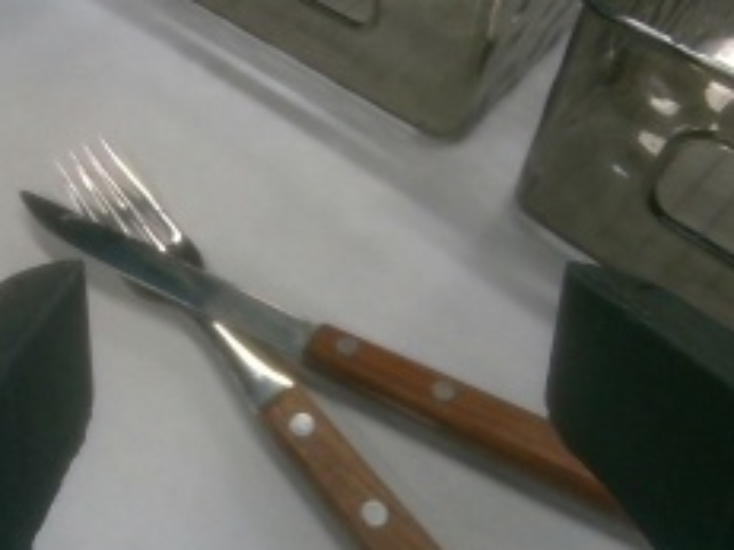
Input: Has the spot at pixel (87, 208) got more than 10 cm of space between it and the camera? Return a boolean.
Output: true
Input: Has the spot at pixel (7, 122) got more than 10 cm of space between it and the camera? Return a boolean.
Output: true
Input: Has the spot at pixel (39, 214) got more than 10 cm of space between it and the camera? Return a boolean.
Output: true
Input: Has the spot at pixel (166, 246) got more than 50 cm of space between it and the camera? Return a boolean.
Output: false
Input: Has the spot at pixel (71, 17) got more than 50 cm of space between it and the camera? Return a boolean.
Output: false
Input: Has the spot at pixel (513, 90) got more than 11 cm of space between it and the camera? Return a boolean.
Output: true
